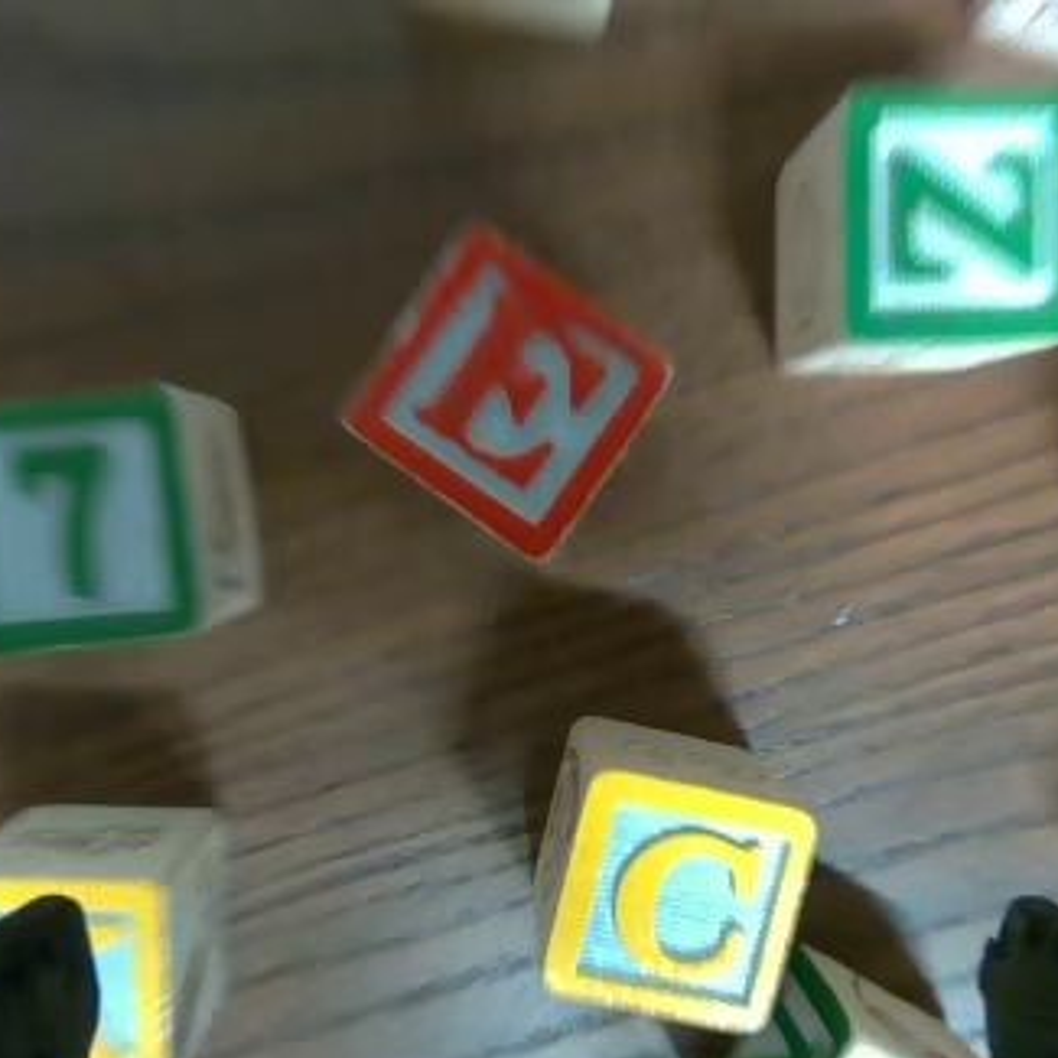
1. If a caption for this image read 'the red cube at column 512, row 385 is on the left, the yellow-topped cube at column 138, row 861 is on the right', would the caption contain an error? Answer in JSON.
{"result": "yes"}
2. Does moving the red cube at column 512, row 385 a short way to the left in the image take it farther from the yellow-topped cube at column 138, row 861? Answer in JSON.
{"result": "no"}
